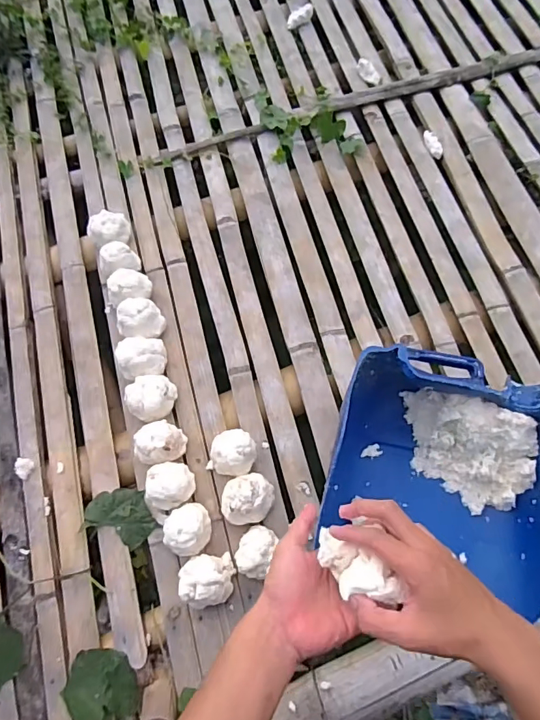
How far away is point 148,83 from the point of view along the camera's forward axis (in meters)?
1.079

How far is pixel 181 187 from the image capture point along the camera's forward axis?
95.9cm

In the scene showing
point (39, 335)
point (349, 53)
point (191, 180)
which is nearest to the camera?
point (39, 335)

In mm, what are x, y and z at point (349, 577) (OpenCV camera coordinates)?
(72, 197, 417)

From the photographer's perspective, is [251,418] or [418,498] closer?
[418,498]

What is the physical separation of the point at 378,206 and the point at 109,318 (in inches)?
21.19

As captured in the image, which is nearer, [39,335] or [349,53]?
[39,335]

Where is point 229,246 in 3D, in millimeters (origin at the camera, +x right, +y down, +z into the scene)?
(-75, -212, 904)

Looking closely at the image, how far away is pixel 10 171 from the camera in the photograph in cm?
101.3

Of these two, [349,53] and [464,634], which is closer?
[464,634]

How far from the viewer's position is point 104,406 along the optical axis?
791 millimetres

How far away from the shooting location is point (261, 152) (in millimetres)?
975

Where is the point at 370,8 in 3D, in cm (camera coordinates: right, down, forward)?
(23.7, -82.1, 112.8)

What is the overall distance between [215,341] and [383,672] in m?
0.545

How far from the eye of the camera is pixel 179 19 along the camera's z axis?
44.84 inches

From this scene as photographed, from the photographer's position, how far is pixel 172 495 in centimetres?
66.8

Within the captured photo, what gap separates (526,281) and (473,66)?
0.526 meters

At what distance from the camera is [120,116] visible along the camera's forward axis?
105.0 centimetres

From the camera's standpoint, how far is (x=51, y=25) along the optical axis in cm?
115.9

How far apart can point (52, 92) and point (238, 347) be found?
2.509 feet

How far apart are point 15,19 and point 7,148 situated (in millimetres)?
362

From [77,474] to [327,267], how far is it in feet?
1.786

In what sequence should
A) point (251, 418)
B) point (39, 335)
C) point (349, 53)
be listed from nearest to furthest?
point (251, 418)
point (39, 335)
point (349, 53)
